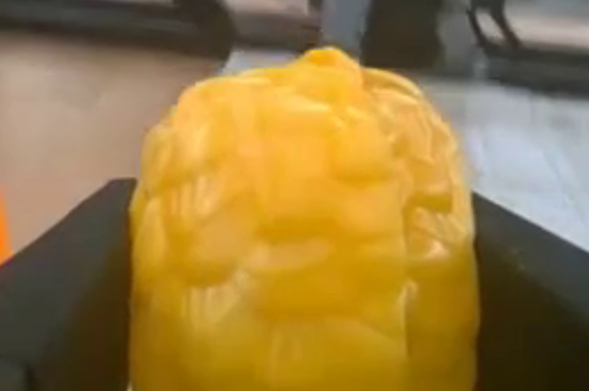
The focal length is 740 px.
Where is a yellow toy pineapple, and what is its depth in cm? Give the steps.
Location: (301, 201)
Edge pixels: (133, 286), (476, 286)
Span in the image = 476 - 133 = 343 px
Physical span: about 4.1 cm
Depth = focal length * physical span / span in the image = 740 * 4.1 / 343 = 8.8 cm
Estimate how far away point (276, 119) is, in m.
0.087
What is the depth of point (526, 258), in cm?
7.9
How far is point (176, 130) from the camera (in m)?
0.092
